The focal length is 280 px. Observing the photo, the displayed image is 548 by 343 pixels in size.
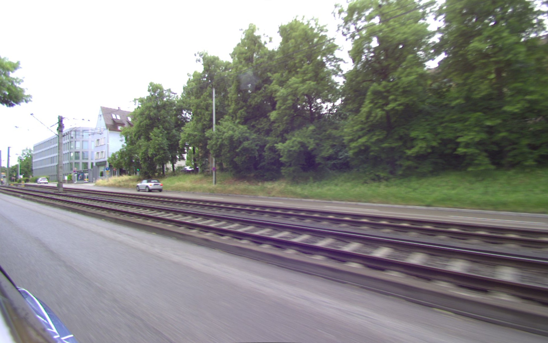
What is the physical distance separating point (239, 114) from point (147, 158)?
23.1 metres

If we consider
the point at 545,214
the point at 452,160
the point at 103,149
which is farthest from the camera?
the point at 103,149

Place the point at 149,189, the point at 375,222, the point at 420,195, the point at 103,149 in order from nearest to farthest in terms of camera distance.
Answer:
the point at 375,222 < the point at 420,195 < the point at 149,189 < the point at 103,149

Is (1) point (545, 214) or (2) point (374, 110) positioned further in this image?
(2) point (374, 110)

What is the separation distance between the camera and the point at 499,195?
14.2 metres

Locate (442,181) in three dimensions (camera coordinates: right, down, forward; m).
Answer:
(10.85, 0.65, 17.85)

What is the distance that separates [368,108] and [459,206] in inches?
320

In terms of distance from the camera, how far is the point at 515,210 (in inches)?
518

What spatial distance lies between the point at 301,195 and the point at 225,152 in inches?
530

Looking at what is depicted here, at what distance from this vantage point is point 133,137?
44.4 metres

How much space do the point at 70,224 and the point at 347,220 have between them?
364 inches

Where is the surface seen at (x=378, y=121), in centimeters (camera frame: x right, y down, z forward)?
(742, -326, 1935)

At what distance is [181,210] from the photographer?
12.8m

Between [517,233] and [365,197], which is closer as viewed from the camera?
[517,233]

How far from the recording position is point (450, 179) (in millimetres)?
17664

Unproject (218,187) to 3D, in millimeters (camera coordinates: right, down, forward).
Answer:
(-5054, 1679, 28195)

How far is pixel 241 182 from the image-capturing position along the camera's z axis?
2991 cm

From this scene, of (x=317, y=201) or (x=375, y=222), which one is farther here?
(x=317, y=201)

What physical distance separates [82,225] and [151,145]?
36558mm

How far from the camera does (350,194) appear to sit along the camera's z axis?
62.3 ft

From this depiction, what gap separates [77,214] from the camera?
1177 cm

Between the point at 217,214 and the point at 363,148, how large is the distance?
495 inches

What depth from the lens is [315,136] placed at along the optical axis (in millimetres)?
24237
